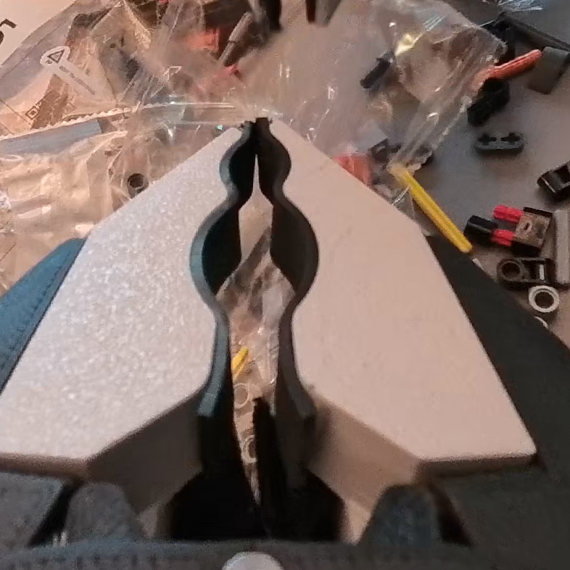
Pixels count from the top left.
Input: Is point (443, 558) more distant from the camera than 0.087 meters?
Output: No.
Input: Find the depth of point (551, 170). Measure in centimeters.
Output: 18.5 centimeters.
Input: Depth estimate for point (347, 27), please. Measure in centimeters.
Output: 23.2 centimeters, roughly.
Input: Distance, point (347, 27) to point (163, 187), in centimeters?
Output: That's roughly 16.4 centimeters.
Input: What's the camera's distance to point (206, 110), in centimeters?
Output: The camera is 23.8 centimeters from point (206, 110).
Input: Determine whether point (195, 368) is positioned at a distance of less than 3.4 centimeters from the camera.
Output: No.
